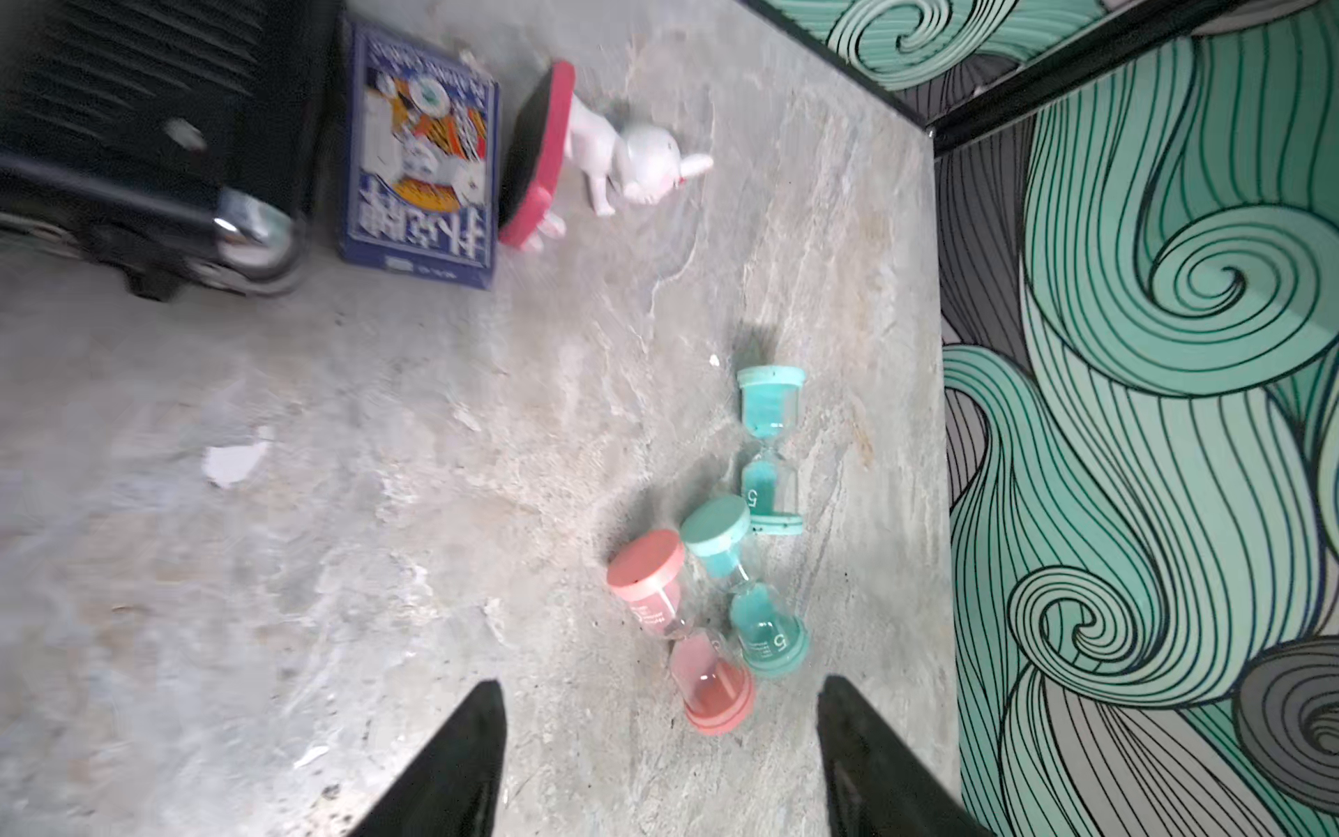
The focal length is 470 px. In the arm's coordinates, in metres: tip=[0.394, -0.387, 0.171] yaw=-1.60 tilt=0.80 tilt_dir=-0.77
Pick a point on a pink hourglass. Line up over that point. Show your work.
Pink hourglass: pixel (681, 630)
Going straight down, the gripper lands at: (470, 566)
Gap right in the image ≈ 0.109 m
Gap up in the image ≈ -0.042 m
Image right, in the arm's axes = (cos(yaw), sin(yaw)) = (cos(-1.60), sin(-1.60)) = (-0.029, -1.000)
Image up, in the arm's axes = (-sin(yaw), cos(yaw)) = (1.000, -0.029)
Move = gap right × image right + gap up × image up = 0.109 × (-0.029, -1.000) + (-0.042) × (1.000, -0.029) = (-0.045, -0.108) m
Goal = tip + move = (0.394, -0.387) + (-0.045, -0.108) = (0.349, -0.495) m
Distance to move = √((-0.045)² + (-0.108)²) = 0.117 m
Lined up before the move (within 0.02 m)? 0.117 ≥ 0.02, so no
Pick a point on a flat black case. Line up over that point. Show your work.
Flat black case: pixel (145, 129)
Going straight down, the gripper lands at: (470, 566)
Gap right in the image ≈ -0.102 m
Gap up in the image ≈ 0.128 m
Image right, in the arm's axes = (cos(yaw), sin(yaw)) = (cos(-1.60), sin(-1.60)) = (-0.029, -1.000)
Image up, in the arm's axes = (-sin(yaw), cos(yaw)) = (1.000, -0.029)
Move = gap right × image right + gap up × image up = -0.102 × (-0.029, -1.000) + 0.128 × (1.000, -0.029) = (0.131, 0.098) m
Goal = tip + move = (0.394, -0.387) + (0.131, 0.098) = (0.525, -0.289) m
Distance to move = √(0.131² + 0.098²) = 0.164 m
Lined up before the move (within 0.02 m)? 0.164 ≥ 0.02, so no
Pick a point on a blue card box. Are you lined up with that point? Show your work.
Blue card box: pixel (420, 152)
Going straight down, the gripper lands at: (470, 566)
Gap right in the image ≈ -0.032 m
Gap up in the image ≈ 0.171 m
Image right, in the arm's axes = (cos(yaw), sin(yaw)) = (cos(-1.60), sin(-1.60)) = (-0.029, -1.000)
Image up, in the arm's axes = (-sin(yaw), cos(yaw)) = (1.000, -0.029)
Move = gap right × image right + gap up × image up = -0.032 × (-0.029, -1.000) + 0.171 × (1.000, -0.029) = (0.172, 0.027) m
Goal = tip + move = (0.394, -0.387) + (0.172, 0.027) = (0.566, -0.360) m
Distance to move = √(0.172² + 0.027²) = 0.174 m
Lined up (within 0.02 m)? 0.174 ≥ 0.02, so no
